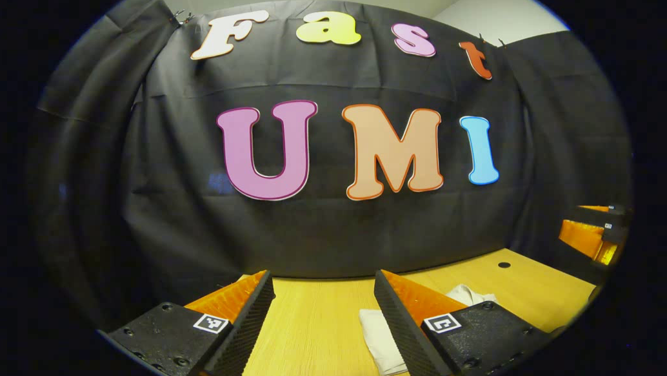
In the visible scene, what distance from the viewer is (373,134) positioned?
1.871 ft

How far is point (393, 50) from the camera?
571 mm

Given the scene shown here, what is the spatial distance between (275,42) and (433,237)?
0.934 m

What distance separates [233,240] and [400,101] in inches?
28.95

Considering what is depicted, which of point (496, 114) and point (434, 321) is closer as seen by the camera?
point (434, 321)

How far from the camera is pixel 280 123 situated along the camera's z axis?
542 millimetres

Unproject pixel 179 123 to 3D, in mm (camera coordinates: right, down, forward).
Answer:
(-491, -231, 497)

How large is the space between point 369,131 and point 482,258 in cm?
70.7

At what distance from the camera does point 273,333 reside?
0.353m

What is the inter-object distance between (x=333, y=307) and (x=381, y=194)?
393 mm

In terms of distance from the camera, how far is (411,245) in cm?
62.5

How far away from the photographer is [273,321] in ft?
1.320

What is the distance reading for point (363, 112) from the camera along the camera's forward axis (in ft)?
1.833

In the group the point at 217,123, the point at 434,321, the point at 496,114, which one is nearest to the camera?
the point at 434,321

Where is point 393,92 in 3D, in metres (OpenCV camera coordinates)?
(0.194, -0.347, 0.578)

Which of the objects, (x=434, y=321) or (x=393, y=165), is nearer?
(x=434, y=321)

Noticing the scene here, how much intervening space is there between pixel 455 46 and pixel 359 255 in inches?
42.92

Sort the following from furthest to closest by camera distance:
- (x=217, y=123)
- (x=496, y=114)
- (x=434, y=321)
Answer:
(x=496, y=114), (x=217, y=123), (x=434, y=321)

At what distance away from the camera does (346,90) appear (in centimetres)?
55.6

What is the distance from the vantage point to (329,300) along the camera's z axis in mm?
514

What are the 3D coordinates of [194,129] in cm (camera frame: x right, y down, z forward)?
(-43.0, -20.4, 51.2)

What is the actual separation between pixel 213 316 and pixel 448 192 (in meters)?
0.704
